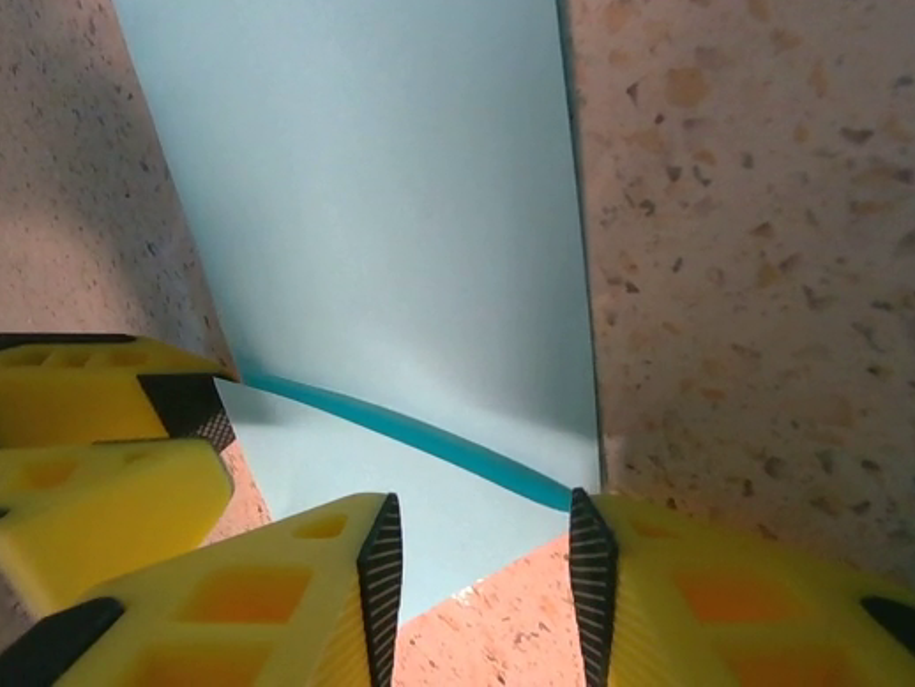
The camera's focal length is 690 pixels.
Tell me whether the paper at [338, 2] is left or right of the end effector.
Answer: Left.
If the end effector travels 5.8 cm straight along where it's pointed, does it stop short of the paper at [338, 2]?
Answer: No.
